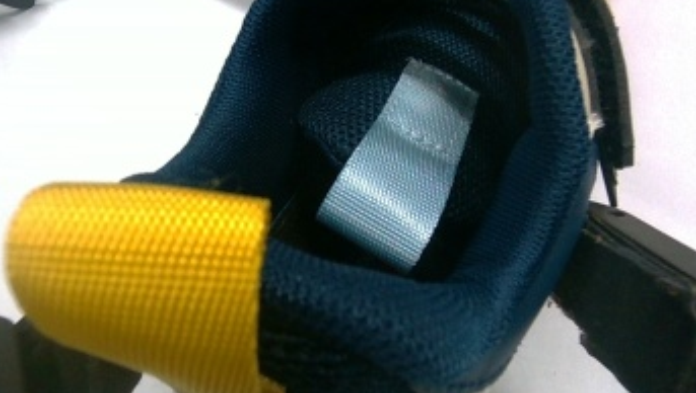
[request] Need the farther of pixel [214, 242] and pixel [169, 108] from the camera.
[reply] Pixel [169, 108]
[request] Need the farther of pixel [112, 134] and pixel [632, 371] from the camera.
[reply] Pixel [112, 134]
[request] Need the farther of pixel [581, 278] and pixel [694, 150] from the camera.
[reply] Pixel [694, 150]
